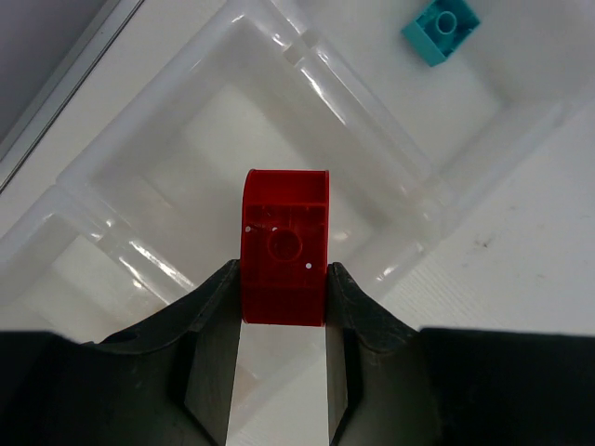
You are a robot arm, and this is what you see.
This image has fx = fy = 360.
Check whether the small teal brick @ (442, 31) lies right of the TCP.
Yes.
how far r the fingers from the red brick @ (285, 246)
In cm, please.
1.8 cm.
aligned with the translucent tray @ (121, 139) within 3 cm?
No.
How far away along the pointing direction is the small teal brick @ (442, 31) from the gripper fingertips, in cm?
15.8 cm.
